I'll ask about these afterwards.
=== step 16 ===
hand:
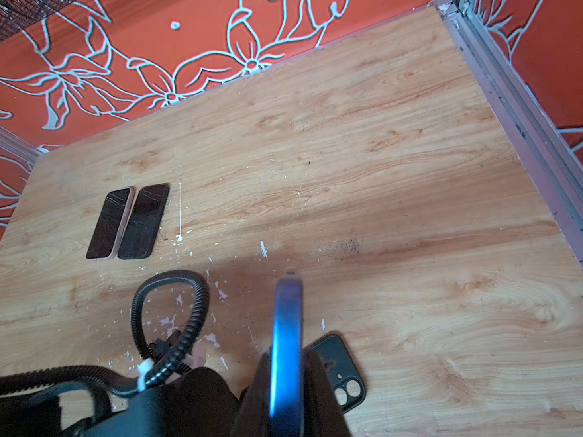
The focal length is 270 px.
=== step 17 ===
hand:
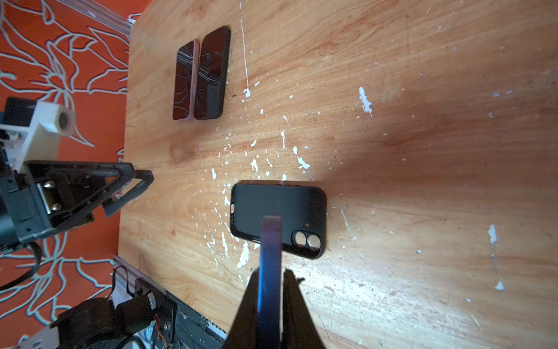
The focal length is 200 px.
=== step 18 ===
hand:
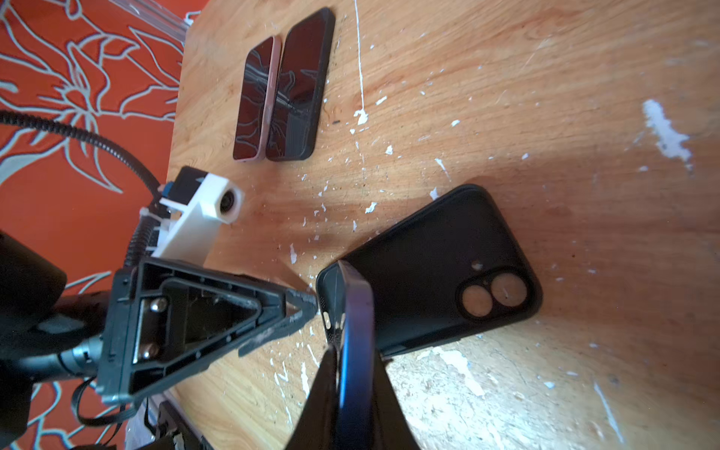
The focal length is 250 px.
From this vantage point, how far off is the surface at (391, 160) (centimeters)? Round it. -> 20 centimetres
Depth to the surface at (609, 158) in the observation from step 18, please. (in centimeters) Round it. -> 12 centimetres
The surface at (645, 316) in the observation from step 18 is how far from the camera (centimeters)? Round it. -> 11 centimetres
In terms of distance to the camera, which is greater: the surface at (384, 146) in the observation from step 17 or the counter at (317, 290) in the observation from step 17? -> the counter at (317, 290) in the observation from step 17
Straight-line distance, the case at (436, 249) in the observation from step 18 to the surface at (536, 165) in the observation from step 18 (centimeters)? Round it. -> 7 centimetres
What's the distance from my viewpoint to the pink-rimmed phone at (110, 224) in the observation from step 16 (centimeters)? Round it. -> 55 centimetres
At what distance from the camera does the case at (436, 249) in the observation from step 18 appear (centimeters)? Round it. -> 16 centimetres
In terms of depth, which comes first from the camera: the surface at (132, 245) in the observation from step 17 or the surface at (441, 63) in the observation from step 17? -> the surface at (441, 63) in the observation from step 17
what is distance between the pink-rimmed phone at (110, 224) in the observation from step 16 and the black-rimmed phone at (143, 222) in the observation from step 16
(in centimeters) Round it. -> 9 centimetres
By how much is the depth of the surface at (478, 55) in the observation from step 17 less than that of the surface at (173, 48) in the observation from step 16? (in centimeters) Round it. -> 44 centimetres
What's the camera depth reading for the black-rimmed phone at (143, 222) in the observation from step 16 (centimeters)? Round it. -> 53 centimetres
